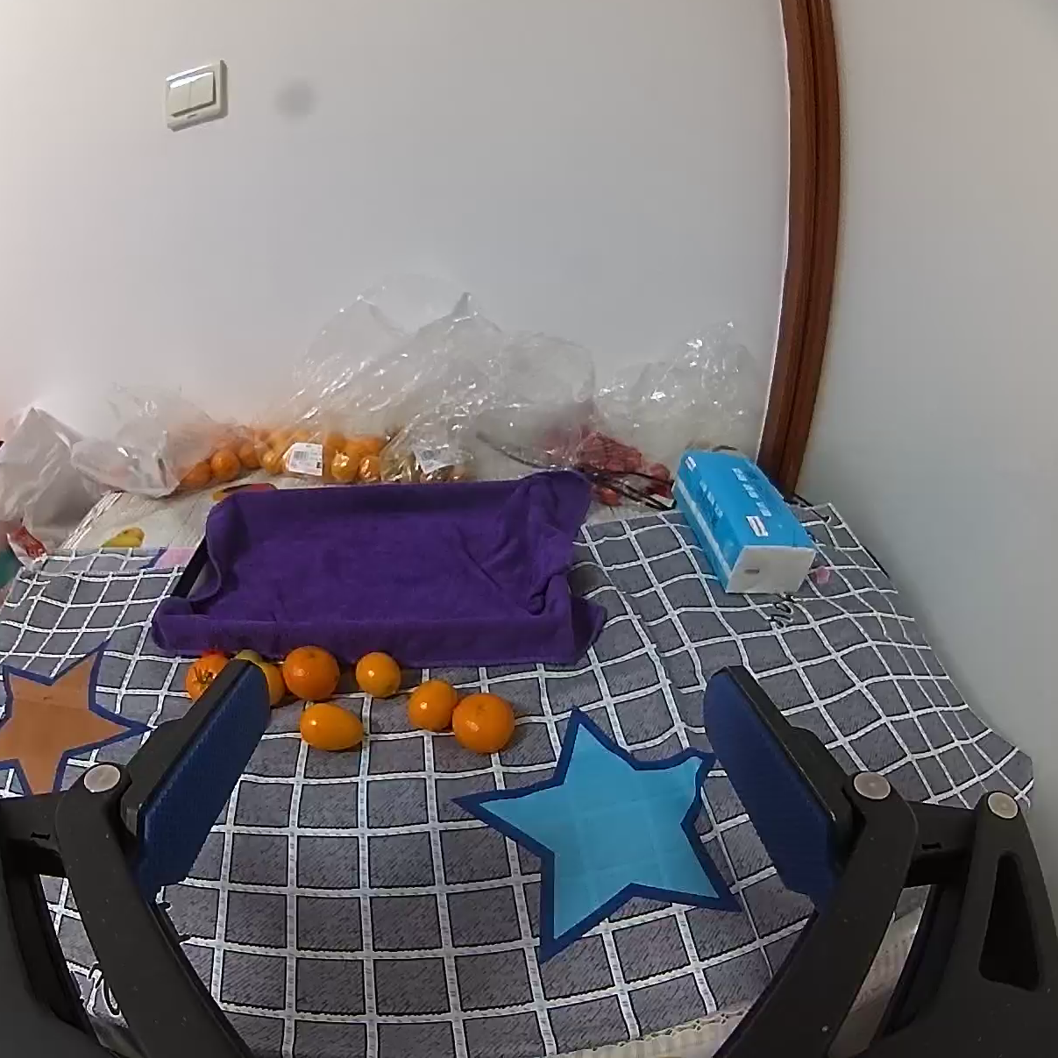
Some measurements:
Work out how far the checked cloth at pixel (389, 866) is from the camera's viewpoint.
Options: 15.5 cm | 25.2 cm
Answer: 25.2 cm
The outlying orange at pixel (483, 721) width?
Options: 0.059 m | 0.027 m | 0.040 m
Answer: 0.040 m
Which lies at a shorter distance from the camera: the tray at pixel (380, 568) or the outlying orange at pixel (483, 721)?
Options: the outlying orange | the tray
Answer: the outlying orange
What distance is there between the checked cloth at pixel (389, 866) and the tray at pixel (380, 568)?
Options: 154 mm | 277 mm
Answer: 277 mm
